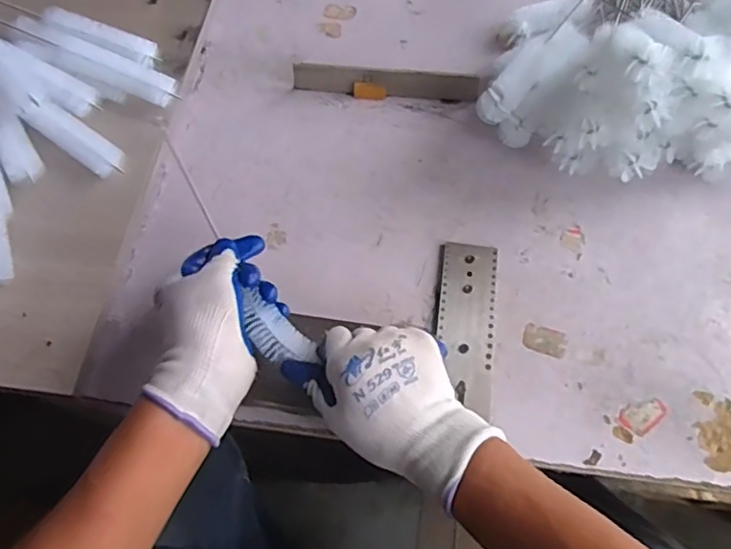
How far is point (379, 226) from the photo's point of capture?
57.2 cm

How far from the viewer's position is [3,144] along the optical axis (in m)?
0.556

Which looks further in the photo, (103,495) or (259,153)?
(259,153)

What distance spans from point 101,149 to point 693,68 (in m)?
0.522

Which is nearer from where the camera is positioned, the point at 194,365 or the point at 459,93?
the point at 194,365

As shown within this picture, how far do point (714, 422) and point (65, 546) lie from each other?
0.481m

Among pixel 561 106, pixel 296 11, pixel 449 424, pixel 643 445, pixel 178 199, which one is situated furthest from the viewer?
pixel 296 11

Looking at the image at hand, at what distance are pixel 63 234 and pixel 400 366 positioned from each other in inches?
13.36

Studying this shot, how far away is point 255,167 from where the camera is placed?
1.983 feet

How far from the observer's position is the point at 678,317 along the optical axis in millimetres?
536

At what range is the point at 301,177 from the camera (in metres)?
0.595

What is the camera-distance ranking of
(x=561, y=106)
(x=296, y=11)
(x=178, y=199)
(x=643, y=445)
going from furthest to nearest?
(x=296, y=11)
(x=178, y=199)
(x=561, y=106)
(x=643, y=445)

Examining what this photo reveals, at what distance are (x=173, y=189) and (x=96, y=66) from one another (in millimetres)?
154

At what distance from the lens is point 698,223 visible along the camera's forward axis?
56.8 cm

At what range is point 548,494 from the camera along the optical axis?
1.249 ft

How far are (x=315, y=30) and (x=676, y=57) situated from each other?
0.411m

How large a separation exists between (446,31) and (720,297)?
41.0cm

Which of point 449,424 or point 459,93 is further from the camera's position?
point 459,93

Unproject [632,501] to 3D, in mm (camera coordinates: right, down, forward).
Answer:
(477, 399, 1113)

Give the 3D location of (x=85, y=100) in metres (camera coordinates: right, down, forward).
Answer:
(-0.283, -0.177, 0.578)

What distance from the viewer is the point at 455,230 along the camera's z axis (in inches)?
22.35

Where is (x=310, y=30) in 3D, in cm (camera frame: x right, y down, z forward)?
(-6.6, -29.5, 68.2)

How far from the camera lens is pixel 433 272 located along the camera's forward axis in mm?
552
